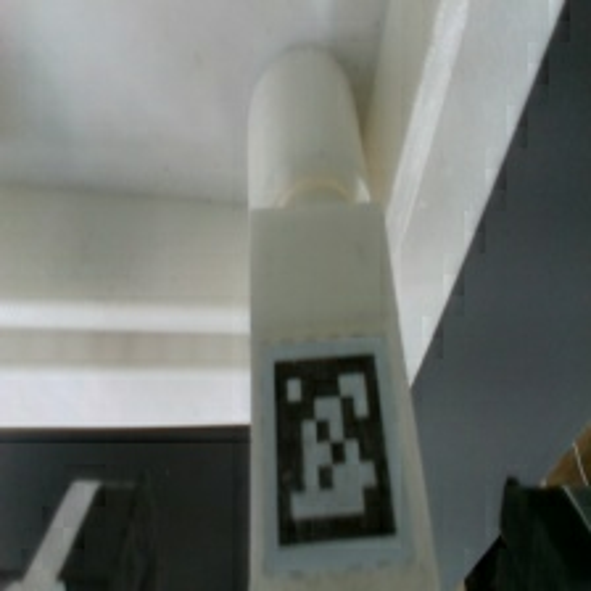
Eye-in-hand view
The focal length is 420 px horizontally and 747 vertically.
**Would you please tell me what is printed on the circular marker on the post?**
The marker isn't circular; it is four-sided, with a blocky pattern printed on it.

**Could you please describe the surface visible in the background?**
It is a plain, dark grey surface.

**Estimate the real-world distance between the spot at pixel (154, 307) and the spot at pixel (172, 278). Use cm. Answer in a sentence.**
The 3D distance between the spot at pixel (154, 307) and the spot at pixel (172, 278) comes to 0.7 cm.

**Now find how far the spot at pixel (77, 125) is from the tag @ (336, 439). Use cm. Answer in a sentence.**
The vector from the tag @ (336, 439) to the spot at pixel (77, 125) has a length of 9.3 cm.

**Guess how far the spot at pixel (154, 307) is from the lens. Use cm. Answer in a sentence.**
Along the camera's viewing axis, the spot at pixel (154, 307) is 12.6 cm out.

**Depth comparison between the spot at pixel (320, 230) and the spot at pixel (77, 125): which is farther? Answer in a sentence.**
Between the spot at pixel (77, 125) and the spot at pixel (320, 230), the one that lies farther from the camera is the spot at pixel (77, 125).

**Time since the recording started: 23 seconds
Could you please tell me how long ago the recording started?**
23 seconds ago

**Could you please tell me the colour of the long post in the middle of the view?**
The post is white or off-white.

